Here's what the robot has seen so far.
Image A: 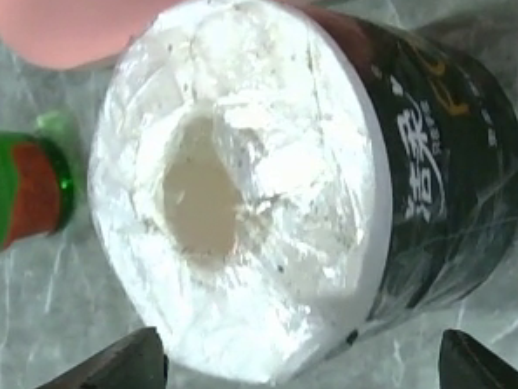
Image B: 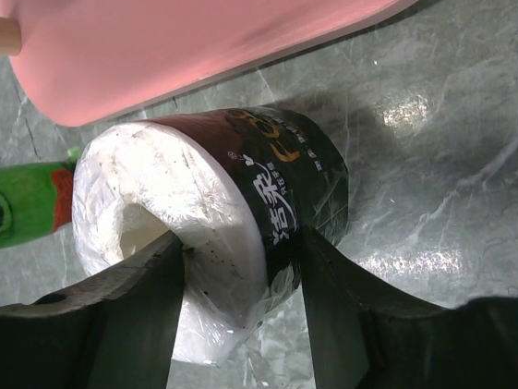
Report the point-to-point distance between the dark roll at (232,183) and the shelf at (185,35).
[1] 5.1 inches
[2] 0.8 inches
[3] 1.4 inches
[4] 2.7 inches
[1] 5.1 inches
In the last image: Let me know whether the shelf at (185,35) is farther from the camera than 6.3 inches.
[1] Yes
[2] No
[1] Yes
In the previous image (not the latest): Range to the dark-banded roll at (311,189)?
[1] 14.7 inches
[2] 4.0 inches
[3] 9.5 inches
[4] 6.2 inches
[4] 6.2 inches
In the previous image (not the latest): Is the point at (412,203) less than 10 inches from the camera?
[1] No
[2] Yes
[2] Yes
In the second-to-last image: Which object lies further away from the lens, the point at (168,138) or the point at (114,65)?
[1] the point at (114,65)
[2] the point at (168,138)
[1] the point at (114,65)
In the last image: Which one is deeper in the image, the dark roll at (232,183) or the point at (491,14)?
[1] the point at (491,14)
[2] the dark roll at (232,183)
[1] the point at (491,14)
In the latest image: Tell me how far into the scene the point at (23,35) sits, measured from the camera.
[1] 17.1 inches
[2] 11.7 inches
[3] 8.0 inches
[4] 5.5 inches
[2] 11.7 inches
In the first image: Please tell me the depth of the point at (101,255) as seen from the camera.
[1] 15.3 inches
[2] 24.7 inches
[1] 15.3 inches
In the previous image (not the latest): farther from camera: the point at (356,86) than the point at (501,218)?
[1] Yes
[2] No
[2] No
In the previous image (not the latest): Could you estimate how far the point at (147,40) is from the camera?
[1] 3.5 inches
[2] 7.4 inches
[2] 7.4 inches
